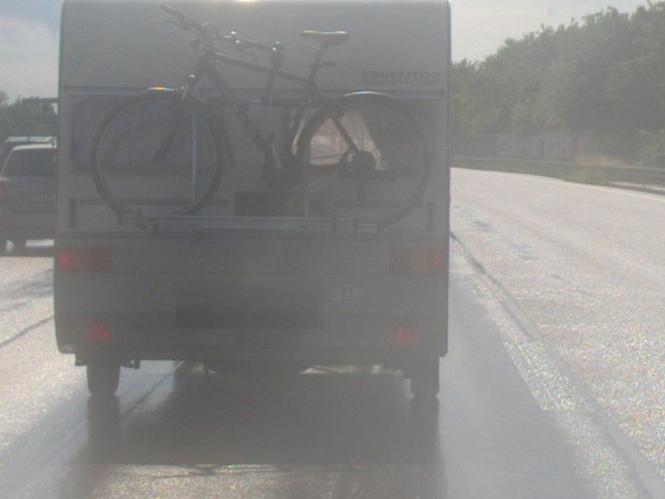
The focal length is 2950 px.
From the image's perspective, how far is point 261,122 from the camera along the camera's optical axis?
15.6 meters

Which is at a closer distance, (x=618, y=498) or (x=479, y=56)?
(x=618, y=498)

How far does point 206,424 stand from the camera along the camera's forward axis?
15923 mm

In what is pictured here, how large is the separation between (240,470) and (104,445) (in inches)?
85.8

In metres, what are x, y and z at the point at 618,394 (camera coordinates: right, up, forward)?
(1.75, -0.88, 17.99)

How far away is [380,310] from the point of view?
15677 millimetres

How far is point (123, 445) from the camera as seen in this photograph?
621 inches

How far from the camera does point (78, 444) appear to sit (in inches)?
594

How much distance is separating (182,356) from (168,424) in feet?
1.27

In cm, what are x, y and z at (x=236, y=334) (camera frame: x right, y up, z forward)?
(-51, -45, 1579)

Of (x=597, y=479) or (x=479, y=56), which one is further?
(x=479, y=56)

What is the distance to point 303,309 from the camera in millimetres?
15843

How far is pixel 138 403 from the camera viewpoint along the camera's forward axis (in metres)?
16.3

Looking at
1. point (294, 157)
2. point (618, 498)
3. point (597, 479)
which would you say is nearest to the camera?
point (618, 498)

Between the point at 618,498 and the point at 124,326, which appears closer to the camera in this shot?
the point at 618,498

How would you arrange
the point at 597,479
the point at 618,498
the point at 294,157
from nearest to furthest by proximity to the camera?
1. the point at 618,498
2. the point at 597,479
3. the point at 294,157

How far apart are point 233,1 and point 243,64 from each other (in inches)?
28.3

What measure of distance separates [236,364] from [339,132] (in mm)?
1591

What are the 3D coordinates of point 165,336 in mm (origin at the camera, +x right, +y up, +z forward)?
(-892, -464, 15807)

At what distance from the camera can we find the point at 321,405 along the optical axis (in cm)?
1600

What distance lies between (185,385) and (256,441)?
1.86ft

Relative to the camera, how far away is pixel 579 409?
1670cm

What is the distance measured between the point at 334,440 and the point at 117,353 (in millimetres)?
1257
